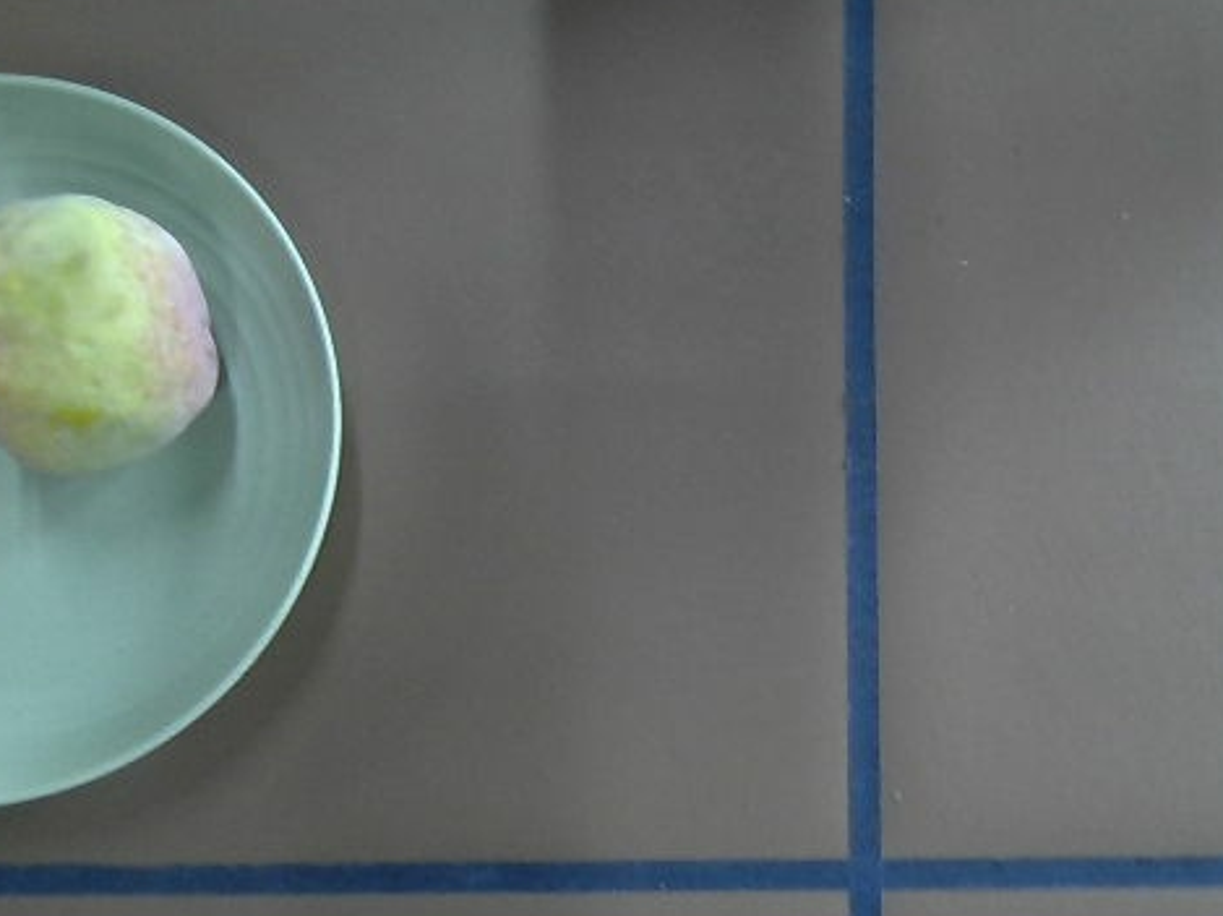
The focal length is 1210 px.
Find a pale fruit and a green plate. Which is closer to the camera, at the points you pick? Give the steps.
Pale fruit: at (69, 301), depth ≈ 32.4 cm
Green plate: at (40, 622), depth ≈ 38.3 cm
Compare the depths: 32.4 < 38.3
Closer to the camera: pale fruit
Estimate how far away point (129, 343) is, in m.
0.330
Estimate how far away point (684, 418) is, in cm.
39.4
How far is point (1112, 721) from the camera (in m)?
0.386
